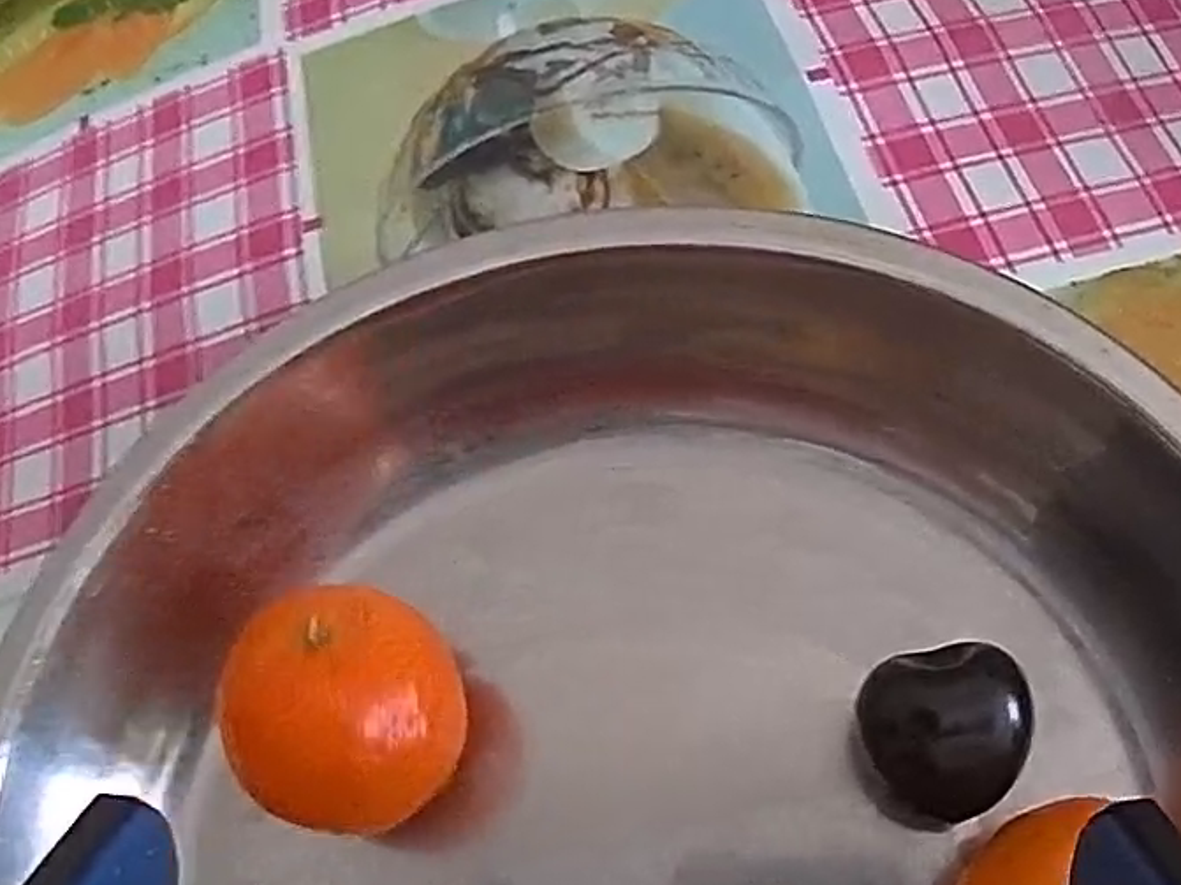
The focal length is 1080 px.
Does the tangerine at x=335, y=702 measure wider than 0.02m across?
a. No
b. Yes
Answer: b
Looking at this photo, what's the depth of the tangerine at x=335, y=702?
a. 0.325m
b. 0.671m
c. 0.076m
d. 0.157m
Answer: d
